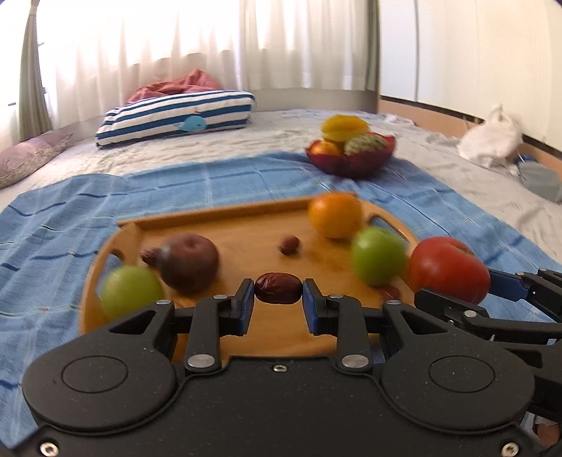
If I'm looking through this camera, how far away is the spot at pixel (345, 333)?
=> About 75 millimetres.
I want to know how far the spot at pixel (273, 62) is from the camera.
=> About 1456 millimetres.
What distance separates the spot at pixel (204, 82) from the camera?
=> About 1304 millimetres.
